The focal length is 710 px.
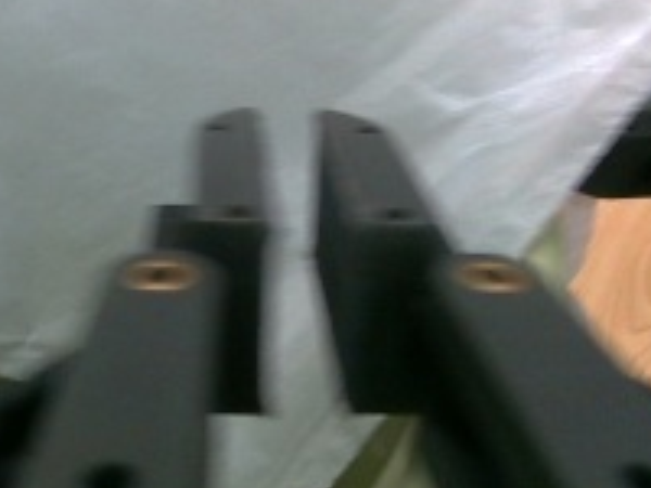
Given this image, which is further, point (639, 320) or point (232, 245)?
point (639, 320)

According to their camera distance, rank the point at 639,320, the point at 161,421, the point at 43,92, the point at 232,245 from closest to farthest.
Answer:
the point at 161,421, the point at 232,245, the point at 43,92, the point at 639,320

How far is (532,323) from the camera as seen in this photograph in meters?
0.07

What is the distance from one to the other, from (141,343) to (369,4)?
0.366 feet

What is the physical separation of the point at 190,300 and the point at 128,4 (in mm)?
108

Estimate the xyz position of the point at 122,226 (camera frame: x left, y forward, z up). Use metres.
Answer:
(0.049, 0.167, 0.004)

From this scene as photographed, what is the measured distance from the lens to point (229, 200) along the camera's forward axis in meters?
0.09

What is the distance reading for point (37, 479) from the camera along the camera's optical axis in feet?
0.16

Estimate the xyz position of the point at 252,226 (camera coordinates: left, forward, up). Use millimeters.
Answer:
(9, 87, 2)

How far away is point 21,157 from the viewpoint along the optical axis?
162mm

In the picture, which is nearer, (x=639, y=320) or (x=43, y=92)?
(x=43, y=92)

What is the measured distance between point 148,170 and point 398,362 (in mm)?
97

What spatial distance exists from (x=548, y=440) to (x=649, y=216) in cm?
43.4

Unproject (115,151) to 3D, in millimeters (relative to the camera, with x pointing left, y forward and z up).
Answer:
(50, 163, 22)

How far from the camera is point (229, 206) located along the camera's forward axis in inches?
3.53

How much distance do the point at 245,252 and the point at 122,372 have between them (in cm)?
3.0

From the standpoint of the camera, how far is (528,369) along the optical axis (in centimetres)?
6.3

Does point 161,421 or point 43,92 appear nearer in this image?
point 161,421

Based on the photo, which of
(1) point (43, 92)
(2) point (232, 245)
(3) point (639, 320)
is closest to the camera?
(2) point (232, 245)

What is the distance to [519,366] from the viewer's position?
0.206ft

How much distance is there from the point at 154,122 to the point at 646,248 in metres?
0.35

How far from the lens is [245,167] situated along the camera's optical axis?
0.10 meters

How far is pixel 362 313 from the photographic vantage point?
86 millimetres
